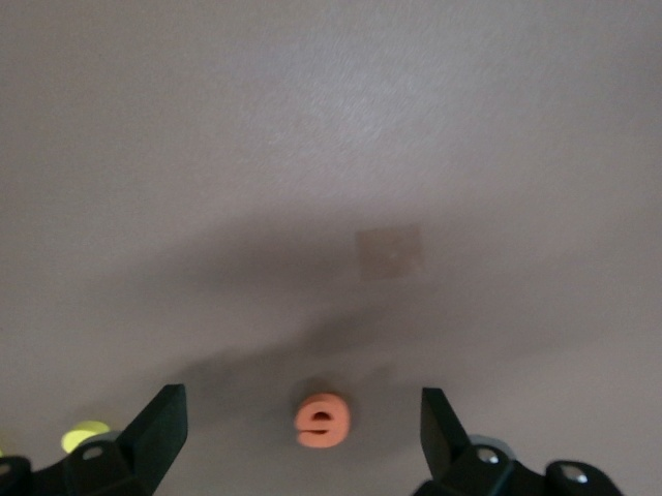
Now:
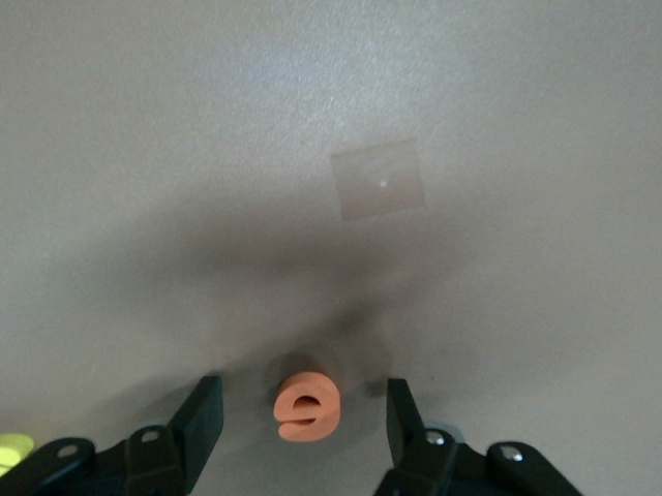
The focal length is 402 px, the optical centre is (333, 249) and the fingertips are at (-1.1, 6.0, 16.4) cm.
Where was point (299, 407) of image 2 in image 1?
[316, 420]
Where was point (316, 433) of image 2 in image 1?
[327, 441]
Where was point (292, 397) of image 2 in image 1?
[311, 412]
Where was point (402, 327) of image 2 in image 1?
[412, 358]
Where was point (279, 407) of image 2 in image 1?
[300, 419]
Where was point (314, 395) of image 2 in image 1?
[329, 412]
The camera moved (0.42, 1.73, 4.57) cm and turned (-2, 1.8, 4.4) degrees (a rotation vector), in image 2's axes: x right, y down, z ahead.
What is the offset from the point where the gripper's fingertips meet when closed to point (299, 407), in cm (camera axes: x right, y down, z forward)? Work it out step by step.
Match in image 1: (316, 420)
Lens distortion: small
With the camera's turn undone = (316, 420) rotated by (2, -1.8, -4.4) degrees = (316, 405)
Shift in x = 316 - 299 = 17 px
Pixels from centre = 316 - 333 = -17 px
Depth = (focal length × move right - pixels from centre × move ahead) / shift = (402 × 0.42 - (-17) × 4.57) / 17 = (168.84 - (-77.69)) / 17 = 246.53 / 17 = 14.5 cm
Right of the camera = (x - centre x) × depth / focal length = (299 - 333) × 14.5 / 402 = -1.2 cm
Down from the camera = (y - centre y) × depth / focal length = (407 - 249) × 14.5 / 402 = 5.7 cm
From the fingertips = (right, down, depth) - fingertips = (-1.2, 5.7, 14.5) - (-1.1, 6.0, 16.4) = (-0.1, -0.3, -1.9) cm
Between the fingers? yes
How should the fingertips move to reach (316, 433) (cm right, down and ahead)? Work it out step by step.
Match in image 1: (327, 441)
Lens distortion: small
With the camera's turn undone = (327, 441) rotated by (2, -1.8, -4.4) degrees = (329, 425)
Shift in x = 329 - 316 = 13 px
Pixels from centre = 329 - 333 = -4 px
Depth = (focal length × move right - pixels from centre × move ahead) / shift = (402 × 0.42 - (-4) × 4.57) / 13 = (168.84 - (-18.28)) / 13 = 187.12 / 13 = 14.4 cm
Right of the camera = (x - centre x) × depth / focal length = (316 - 333) × 14.4 / 402 = -0.6 cm
Down from the camera = (y - centre y) × depth / focal length = (433 - 249) × 14.4 / 402 = 6.6 cm
From the fingertips = (right, down, depth) - fingertips = (-0.6, 6.6, 14.4) - (-1.1, 6.0, 16.4) = (0.5, 0.6, -2.0) cm
Between the fingers? yes
